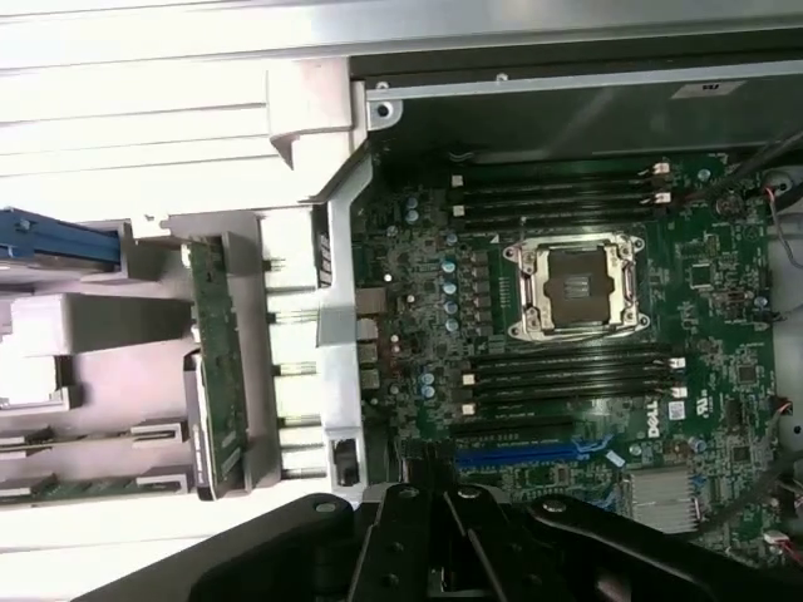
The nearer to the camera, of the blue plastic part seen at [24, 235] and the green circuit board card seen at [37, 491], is the blue plastic part.
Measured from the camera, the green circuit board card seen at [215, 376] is 302 mm away.
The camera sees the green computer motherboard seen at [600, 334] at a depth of 353 mm.
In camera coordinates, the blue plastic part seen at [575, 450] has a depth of 351 mm.
